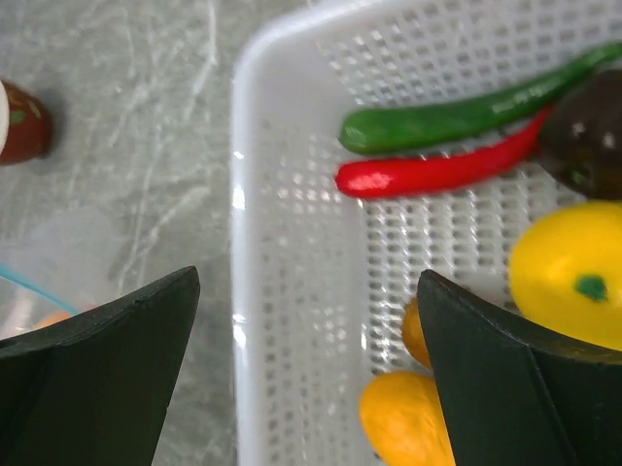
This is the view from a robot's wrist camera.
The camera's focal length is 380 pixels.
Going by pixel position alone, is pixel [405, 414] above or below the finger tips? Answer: below
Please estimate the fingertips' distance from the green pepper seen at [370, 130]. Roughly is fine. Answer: 0.14 metres
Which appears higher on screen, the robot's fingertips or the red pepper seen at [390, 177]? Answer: the red pepper seen at [390, 177]
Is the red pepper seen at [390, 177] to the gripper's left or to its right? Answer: right
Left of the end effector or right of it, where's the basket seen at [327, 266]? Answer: right
